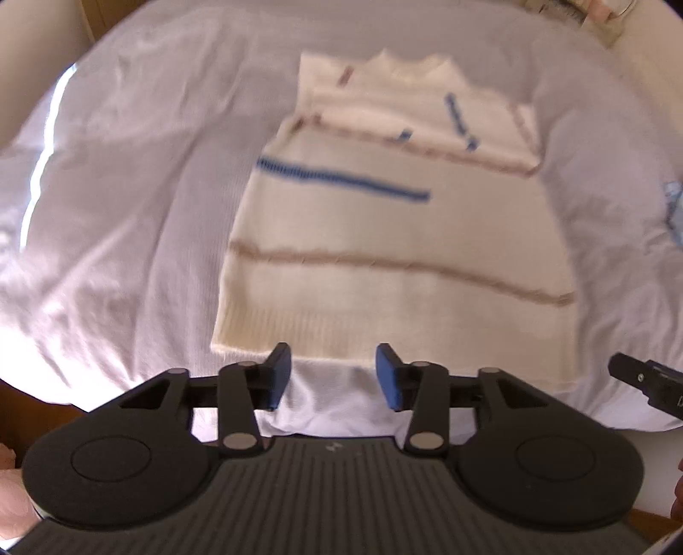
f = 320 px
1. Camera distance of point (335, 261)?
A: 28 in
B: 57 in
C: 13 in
C
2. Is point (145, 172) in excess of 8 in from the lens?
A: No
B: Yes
B
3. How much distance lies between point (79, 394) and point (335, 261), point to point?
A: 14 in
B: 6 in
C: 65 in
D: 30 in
A
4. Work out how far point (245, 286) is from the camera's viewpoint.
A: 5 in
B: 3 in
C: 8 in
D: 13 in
D
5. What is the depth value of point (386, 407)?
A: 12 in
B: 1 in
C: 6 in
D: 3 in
A
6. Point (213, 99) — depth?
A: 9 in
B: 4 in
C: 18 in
C
